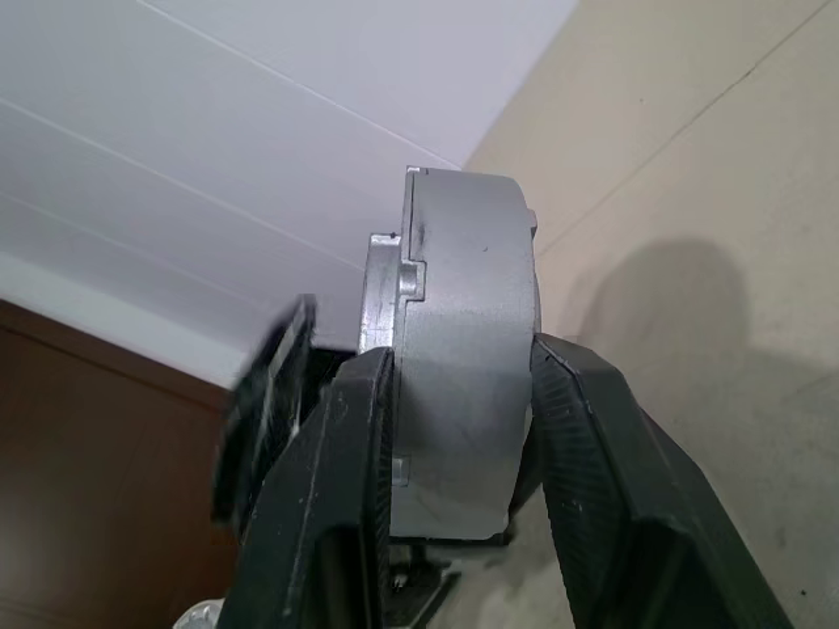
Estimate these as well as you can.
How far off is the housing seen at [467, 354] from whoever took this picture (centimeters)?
9.4 cm
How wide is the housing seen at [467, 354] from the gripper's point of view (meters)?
0.025 m
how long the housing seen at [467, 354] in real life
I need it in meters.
0.084 m
